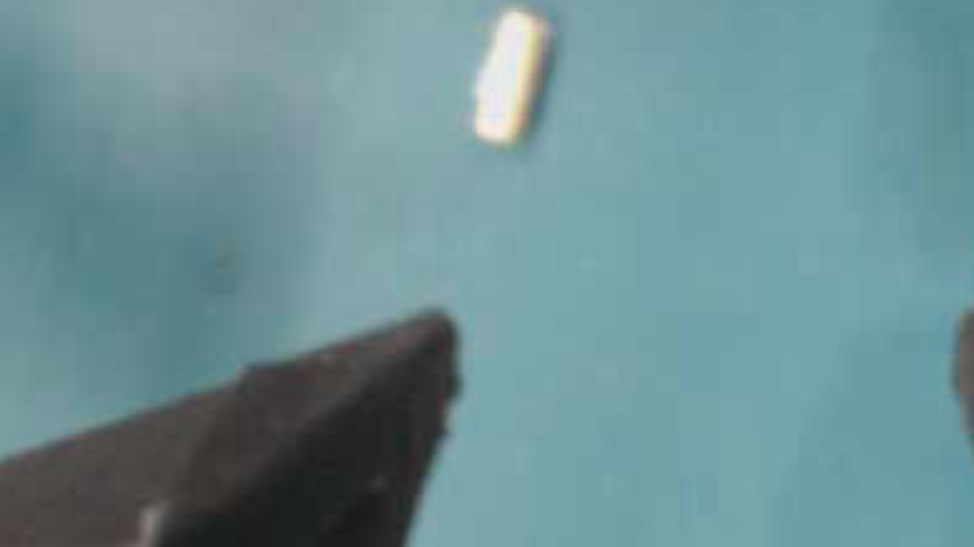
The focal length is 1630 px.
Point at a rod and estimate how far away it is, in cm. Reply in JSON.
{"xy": [510, 76], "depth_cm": 32.2}
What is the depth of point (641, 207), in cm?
32.5
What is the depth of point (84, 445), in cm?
11.0
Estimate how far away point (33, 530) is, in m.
0.10
